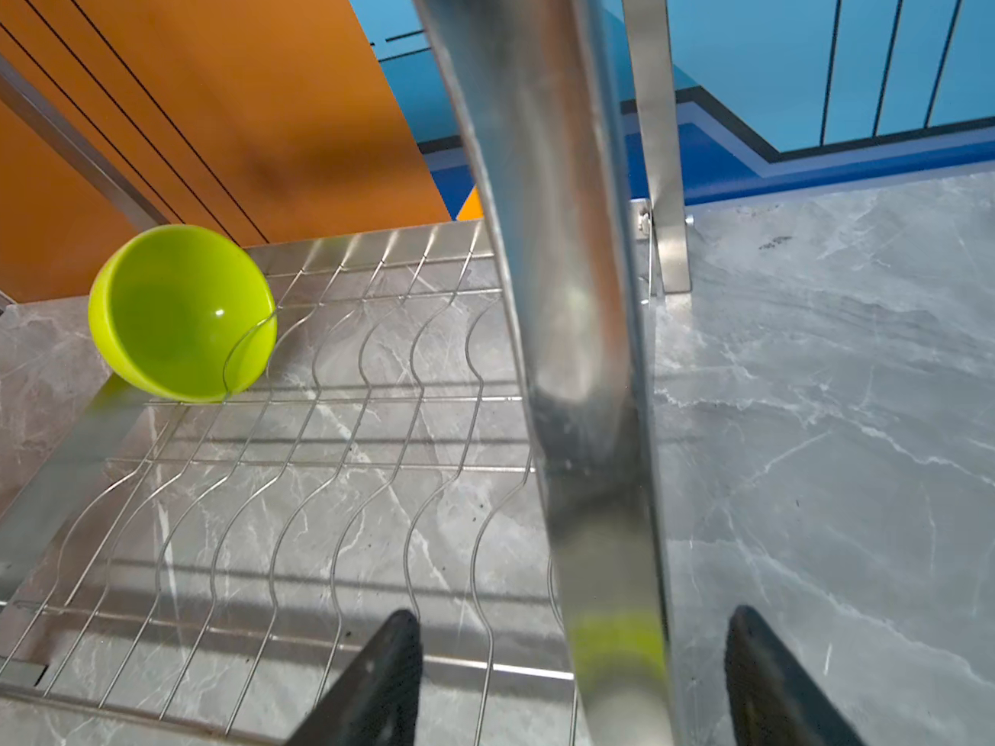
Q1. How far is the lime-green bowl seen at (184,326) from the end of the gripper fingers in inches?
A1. 15.3

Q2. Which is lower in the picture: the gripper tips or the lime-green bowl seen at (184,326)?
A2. the gripper tips

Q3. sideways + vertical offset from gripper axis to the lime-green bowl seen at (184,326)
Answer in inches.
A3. 10.9 to the left; 2.5 down

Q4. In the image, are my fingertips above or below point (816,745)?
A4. above

